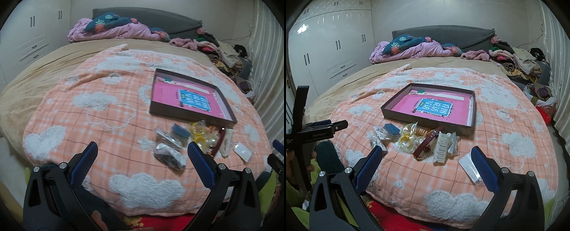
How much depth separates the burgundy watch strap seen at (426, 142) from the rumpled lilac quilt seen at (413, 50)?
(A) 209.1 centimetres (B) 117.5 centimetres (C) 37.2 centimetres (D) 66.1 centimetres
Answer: B
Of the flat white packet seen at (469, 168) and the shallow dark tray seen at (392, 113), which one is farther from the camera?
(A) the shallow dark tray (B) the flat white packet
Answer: A
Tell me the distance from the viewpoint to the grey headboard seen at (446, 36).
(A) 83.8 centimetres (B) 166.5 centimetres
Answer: B
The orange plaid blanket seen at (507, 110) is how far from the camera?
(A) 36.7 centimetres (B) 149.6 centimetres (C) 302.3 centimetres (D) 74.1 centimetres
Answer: A
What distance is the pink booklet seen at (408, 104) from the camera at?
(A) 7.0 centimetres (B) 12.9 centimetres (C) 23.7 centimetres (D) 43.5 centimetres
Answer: D
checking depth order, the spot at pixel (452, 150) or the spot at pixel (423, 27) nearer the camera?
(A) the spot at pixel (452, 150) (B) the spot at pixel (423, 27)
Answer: A
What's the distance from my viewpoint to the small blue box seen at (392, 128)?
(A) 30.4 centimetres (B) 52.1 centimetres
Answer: A
